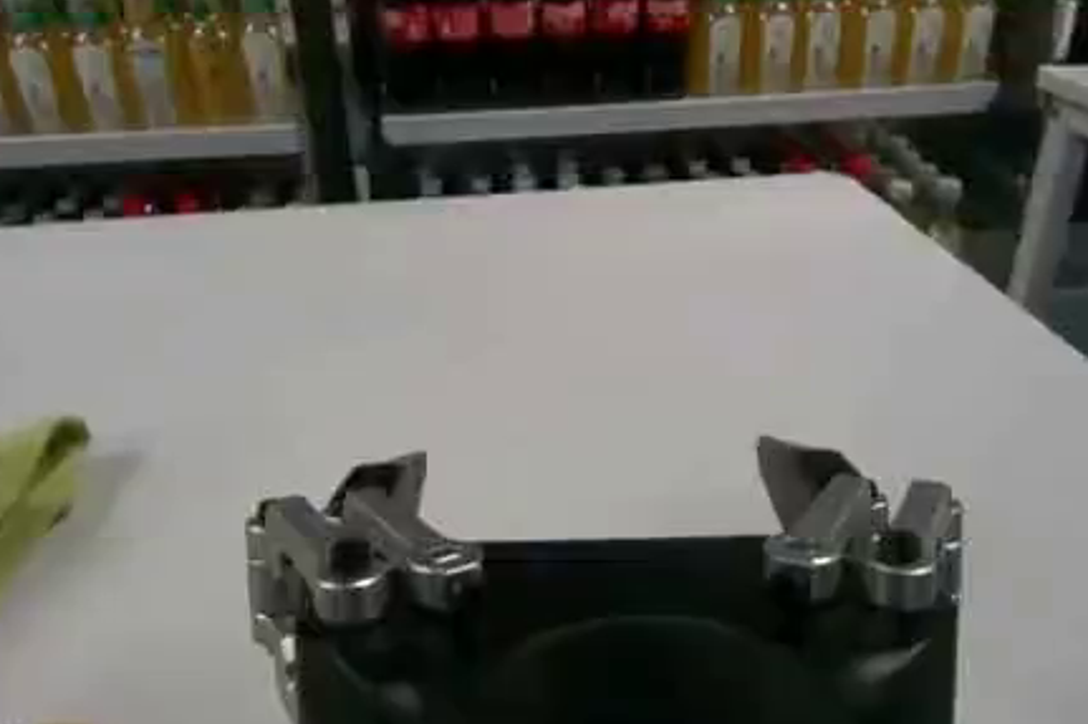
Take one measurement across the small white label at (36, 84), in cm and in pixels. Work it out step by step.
Physical span ≈ 10.9 cm
Edges: (25, 49), (51, 133)
Span in pixels = √((51 - 25)² + (133 - 49)²) = 88 px
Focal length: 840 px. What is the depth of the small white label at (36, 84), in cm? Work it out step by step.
Distance = focal length · physical span / span in pixels = 840 · 10.9 / 88 = 104.0 cm
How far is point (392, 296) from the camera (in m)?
0.54
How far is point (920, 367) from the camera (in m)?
0.46
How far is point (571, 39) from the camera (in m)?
1.15
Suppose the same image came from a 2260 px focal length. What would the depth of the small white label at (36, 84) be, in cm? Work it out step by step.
Distance = focal length · physical span / span in pixels = 2260 · 10.9 / 88 = 279.9 cm
